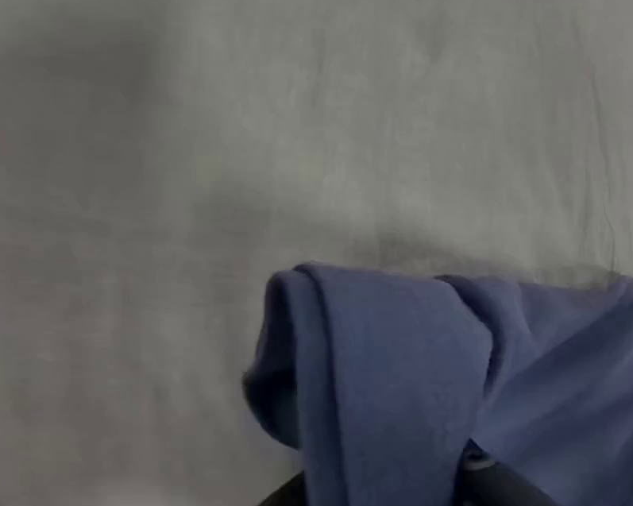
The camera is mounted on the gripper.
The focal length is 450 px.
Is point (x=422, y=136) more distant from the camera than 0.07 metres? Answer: Yep.
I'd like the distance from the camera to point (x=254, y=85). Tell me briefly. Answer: Maybe 0.113 metres.
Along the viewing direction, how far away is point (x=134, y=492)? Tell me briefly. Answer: That's 0.086 metres.
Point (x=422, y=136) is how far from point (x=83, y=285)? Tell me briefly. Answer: Roughly 0.109 metres in a straight line.
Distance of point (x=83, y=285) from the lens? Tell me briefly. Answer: I'd say 0.088 metres.
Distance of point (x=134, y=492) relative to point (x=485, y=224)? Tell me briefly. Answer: Approximately 0.136 metres.
